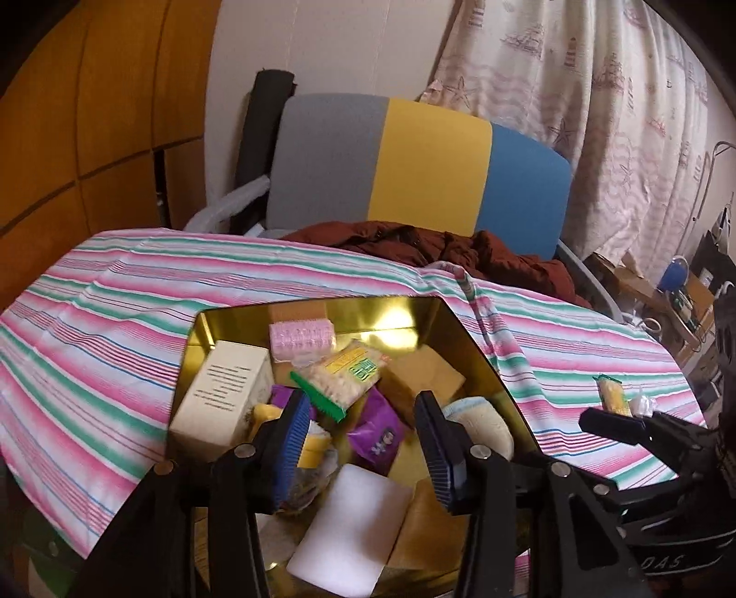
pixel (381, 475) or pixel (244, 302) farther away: pixel (244, 302)
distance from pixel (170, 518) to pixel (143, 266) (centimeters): 51.3
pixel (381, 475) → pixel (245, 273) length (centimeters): 34.2
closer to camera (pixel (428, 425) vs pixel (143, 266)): pixel (428, 425)
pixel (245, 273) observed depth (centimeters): 40.3
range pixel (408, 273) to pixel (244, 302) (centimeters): 26.5
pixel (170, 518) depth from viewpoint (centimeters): 4.3
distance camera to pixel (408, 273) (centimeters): 46.7
